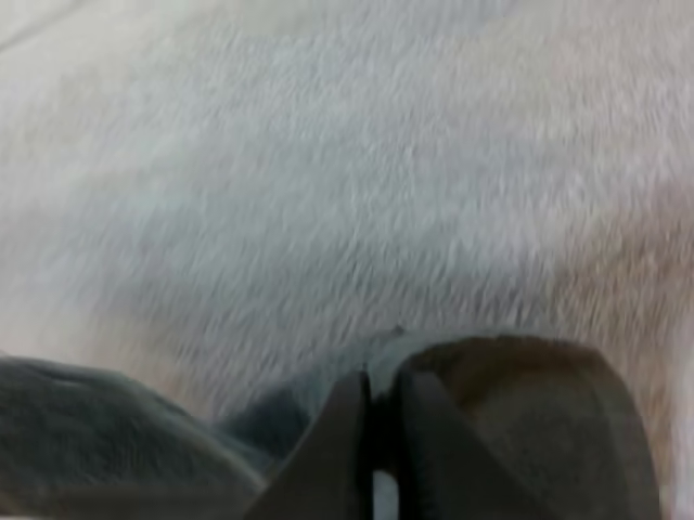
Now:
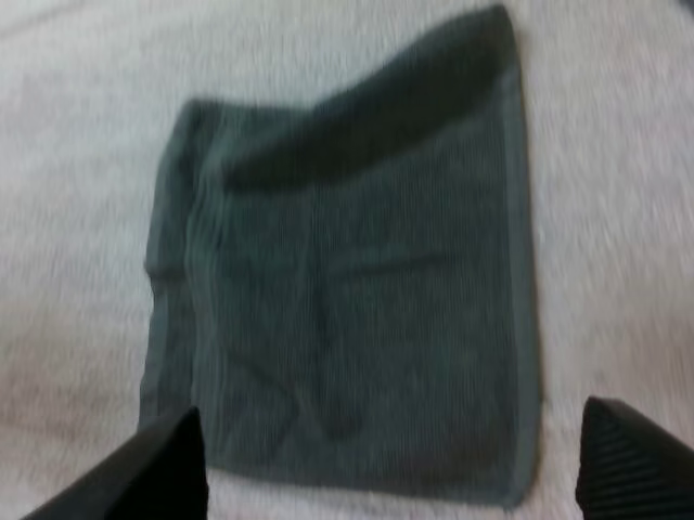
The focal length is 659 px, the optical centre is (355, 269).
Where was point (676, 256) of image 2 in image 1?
out of view
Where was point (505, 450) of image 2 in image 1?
out of view
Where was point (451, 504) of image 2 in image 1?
out of view
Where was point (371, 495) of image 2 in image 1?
out of view
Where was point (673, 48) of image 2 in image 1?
out of view
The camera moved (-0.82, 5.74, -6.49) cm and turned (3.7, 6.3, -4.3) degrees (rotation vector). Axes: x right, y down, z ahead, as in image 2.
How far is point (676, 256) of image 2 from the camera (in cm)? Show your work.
Match in image 1: out of view, so can't triangulate
Estimated depth: about 34.6 cm
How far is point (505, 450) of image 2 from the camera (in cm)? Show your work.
Match in image 1: out of view, so can't triangulate
Estimated depth: about 36.3 cm
